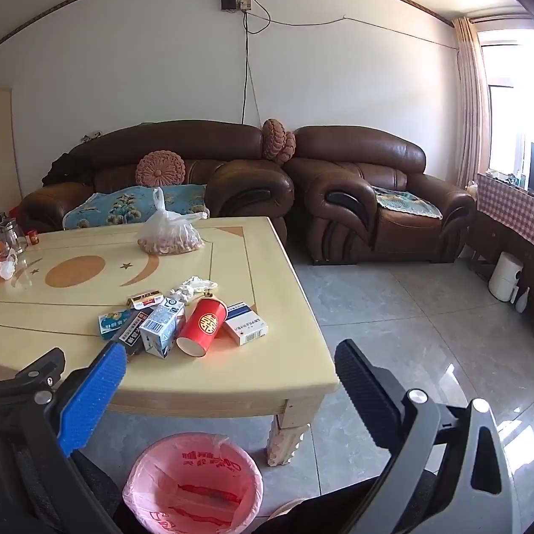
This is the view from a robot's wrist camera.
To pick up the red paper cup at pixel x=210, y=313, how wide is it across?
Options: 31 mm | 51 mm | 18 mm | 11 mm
51 mm
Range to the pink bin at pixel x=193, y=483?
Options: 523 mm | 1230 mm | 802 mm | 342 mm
523 mm
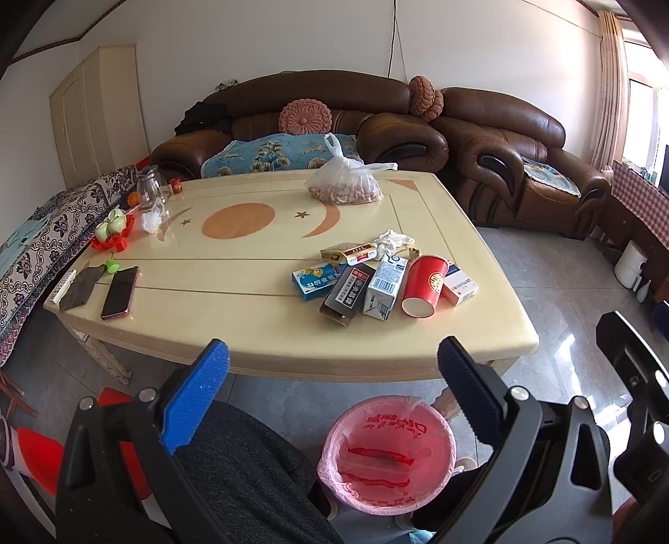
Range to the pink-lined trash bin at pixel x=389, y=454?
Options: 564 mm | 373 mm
564 mm
